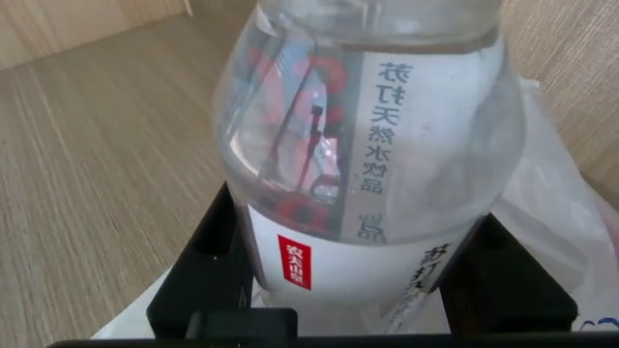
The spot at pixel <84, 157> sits 10.8 inches from the camera.
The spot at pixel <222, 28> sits 16.2 inches from the camera.
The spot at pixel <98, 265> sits 8.5 inches from the camera.
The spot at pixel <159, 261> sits 8.5 inches from the camera.
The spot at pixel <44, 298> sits 7.9 inches from the camera.
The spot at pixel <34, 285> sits 8.1 inches from the camera.
